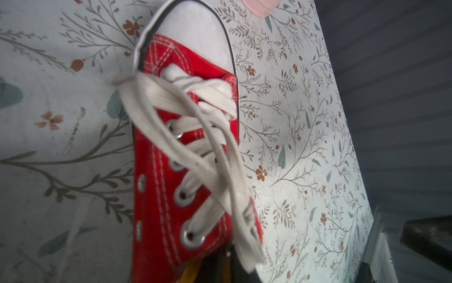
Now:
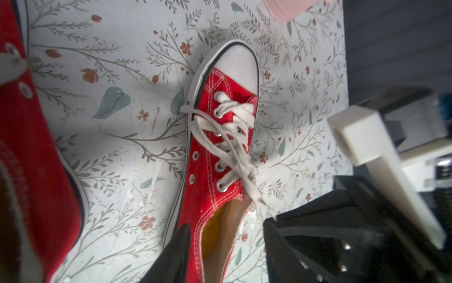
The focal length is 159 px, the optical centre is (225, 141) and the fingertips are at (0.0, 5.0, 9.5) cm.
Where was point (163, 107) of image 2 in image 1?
[94, 108]
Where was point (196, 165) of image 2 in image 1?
[142, 201]
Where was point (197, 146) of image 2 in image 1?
[142, 163]
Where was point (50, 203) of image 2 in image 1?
out of view
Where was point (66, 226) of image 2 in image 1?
out of view
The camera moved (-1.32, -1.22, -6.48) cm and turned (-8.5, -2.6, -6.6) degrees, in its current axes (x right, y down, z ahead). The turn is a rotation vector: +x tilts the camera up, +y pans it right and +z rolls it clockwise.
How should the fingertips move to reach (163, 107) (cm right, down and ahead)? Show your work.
In image 1: (94, 108)
Lens distortion: small
Without the rotation = (94, 108) rotated by (8.5, 2.6, 6.6) degrees = (106, 69)
Disparity in x = 106 − 163 = -57 px
Pixels from centre = 106 − 225 = -119 px
Depth = (focal length × move right − pixels from centre × move ahead) / disparity = (159 × (-1.32) − (-119) × (-6.48)) / (-57) = (-209.88 − 771.12) / (-57) = -981 / (-57) = 17.2 cm
Right of the camera ≈ -6.7 cm
Down from the camera ≈ -3.4 cm
Offset = (right, down, depth) − fingertips = (-6.7, -3.4, 17.2) − (0.0, 5.0, 9.5) = (-6.7, -8.4, 7.7) cm
Between the fingers? no
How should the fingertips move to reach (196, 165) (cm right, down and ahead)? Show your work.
In image 1: (142, 201)
Lens distortion: small
Without the rotation = (142, 201) rotated by (8.5, 2.6, 6.6) degrees = (149, 166)
Disparity in x = 149 − 196 = -47 px
Pixels from centre = 149 − 225 = -76 px
Depth = (focal length × move right − pixels from centre × move ahead) / disparity = (159 × (-1.32) − (-76) × (-6.48)) / (-47) = (-209.88 − 492.48) / (-47) = -702.36 / (-47) = 14.9 cm
Right of the camera ≈ -2.7 cm
Down from the camera ≈ 2.1 cm
Offset = (right, down, depth) − fingertips = (-2.7, 2.1, 14.9) − (0.0, 5.0, 9.5) = (-2.7, -2.9, 5.4) cm
Between the fingers? no
